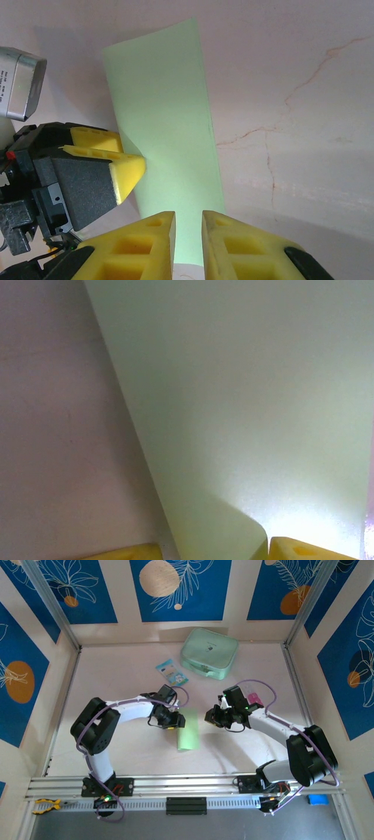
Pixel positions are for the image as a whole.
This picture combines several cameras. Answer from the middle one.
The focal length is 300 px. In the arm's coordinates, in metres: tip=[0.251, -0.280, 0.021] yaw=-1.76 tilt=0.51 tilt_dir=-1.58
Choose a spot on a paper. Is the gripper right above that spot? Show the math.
Paper: at (264, 412)
Going straight down, the gripper lands at: (205, 547)
Error right in the picture ~ 0.023 m
Error up in the picture ~ 0.041 m
Picture right, in the arm's axes = (cos(yaw), sin(yaw)) = (cos(-1.76), sin(-1.76)) = (-0.188, -0.982)
Picture up, in the arm's axes = (-sin(yaw), cos(yaw)) = (0.982, -0.188)
Move = error right * picture right + error up * picture up = 0.023 * (-0.188, -0.982) + 0.041 * (0.982, -0.188) = (0.036, -0.030) m
Target = tip + move = (0.251, -0.280) + (0.036, -0.030) = (0.287, -0.310) m
Distance to move = sqrt(0.036**2 + (-0.030)**2) = 0.047 m
Lined up (within 0.02 m)? 0.047 >= 0.02, so no
